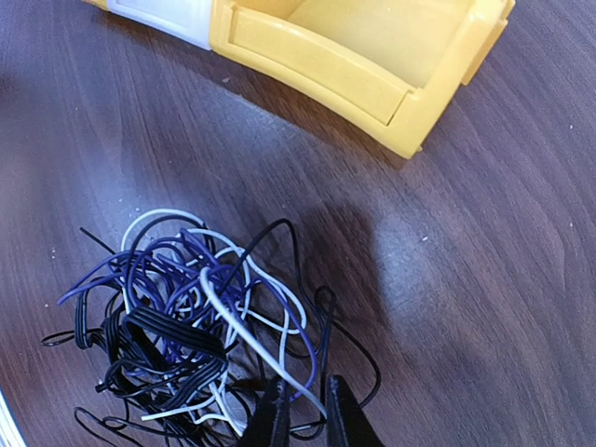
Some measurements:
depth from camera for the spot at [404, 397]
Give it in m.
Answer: ~0.138 m
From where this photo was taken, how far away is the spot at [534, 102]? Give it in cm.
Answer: ~14.3 cm
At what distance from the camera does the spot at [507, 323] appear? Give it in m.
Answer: ~0.134 m
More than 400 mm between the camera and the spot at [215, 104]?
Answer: nope
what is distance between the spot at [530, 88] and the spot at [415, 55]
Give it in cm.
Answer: ~7.5 cm
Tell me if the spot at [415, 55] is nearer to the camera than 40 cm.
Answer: yep
